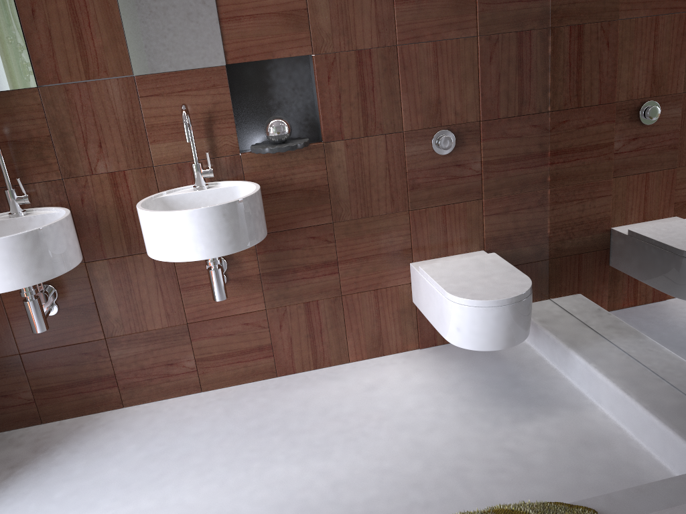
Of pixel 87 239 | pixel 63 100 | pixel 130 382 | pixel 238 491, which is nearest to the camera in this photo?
pixel 238 491

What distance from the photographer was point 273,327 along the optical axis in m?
2.45

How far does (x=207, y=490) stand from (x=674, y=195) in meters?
1.71

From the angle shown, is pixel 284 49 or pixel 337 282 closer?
pixel 284 49

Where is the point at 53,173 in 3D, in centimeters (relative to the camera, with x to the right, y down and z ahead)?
(-102, -29, 210)

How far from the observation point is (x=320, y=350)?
252 centimetres

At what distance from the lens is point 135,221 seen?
221cm

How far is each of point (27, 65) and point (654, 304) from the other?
2.22 metres

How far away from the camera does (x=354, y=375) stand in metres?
2.47

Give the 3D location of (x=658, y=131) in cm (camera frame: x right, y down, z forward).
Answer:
(96, -38, 181)

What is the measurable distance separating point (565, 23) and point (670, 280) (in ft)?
3.32

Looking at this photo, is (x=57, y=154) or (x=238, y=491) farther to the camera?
(x=57, y=154)

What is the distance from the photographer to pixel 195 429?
2230mm

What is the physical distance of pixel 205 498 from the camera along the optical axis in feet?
6.13

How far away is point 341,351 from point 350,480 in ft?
2.42

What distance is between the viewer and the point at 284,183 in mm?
2275

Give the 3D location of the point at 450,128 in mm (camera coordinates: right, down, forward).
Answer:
(423, -505, 2337)

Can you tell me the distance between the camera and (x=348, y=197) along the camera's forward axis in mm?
2343

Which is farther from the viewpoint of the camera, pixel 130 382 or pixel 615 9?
pixel 130 382

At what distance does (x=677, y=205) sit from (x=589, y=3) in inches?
30.3

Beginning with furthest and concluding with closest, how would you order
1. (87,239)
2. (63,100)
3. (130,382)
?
(130,382) → (87,239) → (63,100)

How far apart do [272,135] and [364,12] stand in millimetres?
553

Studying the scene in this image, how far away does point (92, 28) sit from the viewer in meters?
1.98
